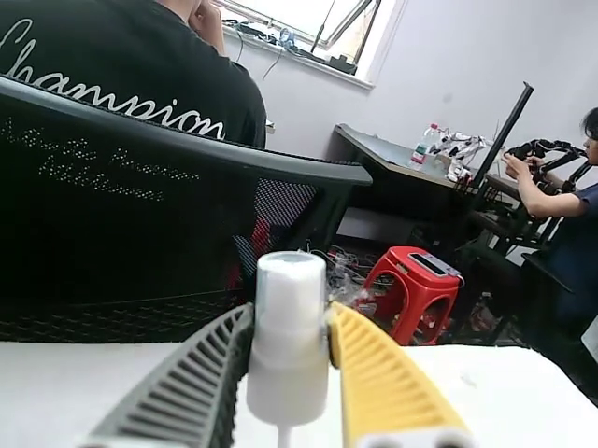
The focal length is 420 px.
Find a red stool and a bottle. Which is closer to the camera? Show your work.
Red stool: pixel (426, 284), depth ≈ 154.9 cm
Bottle: pixel (431, 139), depth ≈ 185.3 cm
Compare the depths: 154.9 < 185.3
Closer: red stool
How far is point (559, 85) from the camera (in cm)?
246.1
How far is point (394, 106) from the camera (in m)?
2.206
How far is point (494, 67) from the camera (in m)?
2.288
